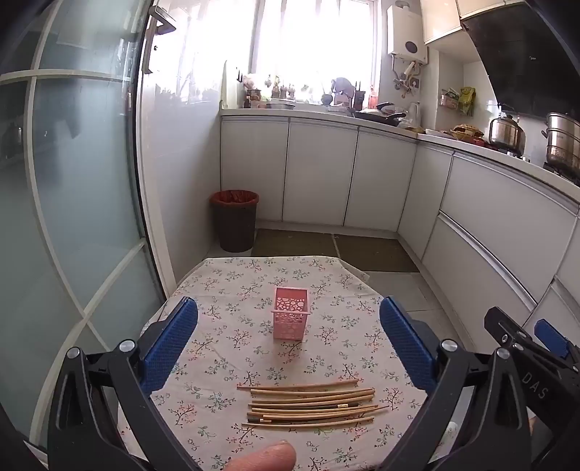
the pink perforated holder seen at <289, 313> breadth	7 cm.
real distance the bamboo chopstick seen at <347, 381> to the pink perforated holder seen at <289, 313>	19 cm.
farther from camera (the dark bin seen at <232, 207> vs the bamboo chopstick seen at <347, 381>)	The dark bin.
